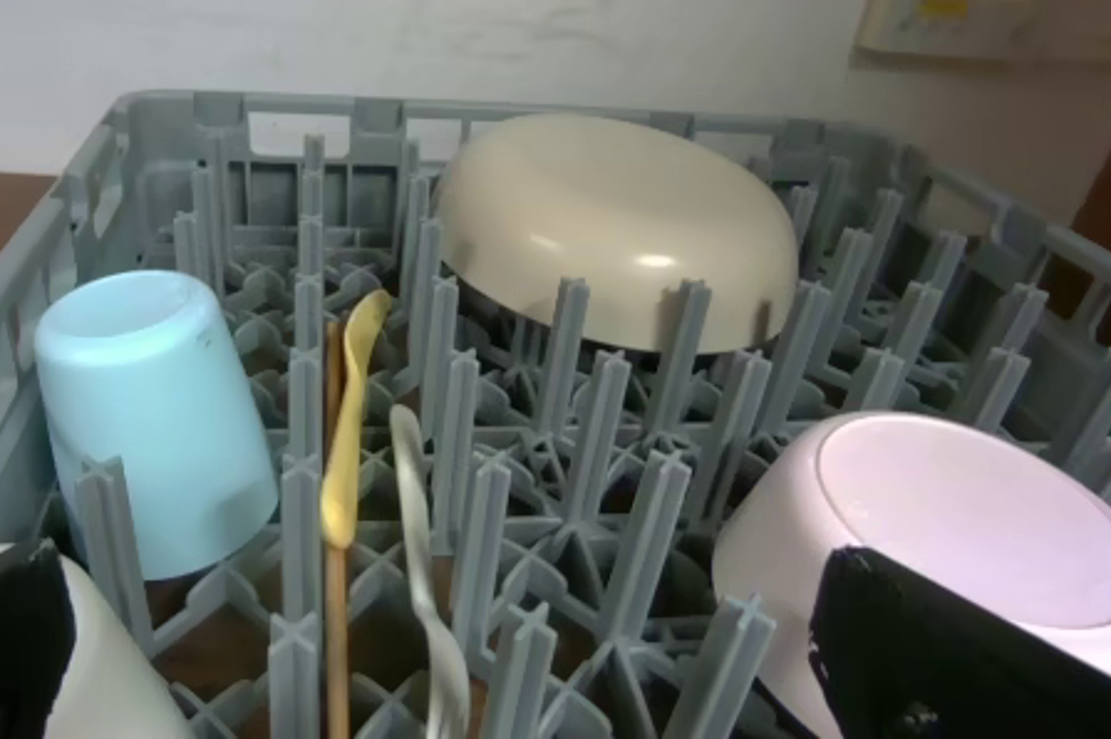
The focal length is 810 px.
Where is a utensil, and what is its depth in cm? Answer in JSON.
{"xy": [447, 665], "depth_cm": 23.8}
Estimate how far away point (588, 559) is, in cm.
29.2
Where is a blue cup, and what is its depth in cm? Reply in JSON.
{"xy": [150, 405], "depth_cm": 24.0}
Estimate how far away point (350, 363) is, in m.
0.354
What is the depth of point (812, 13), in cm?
57.2
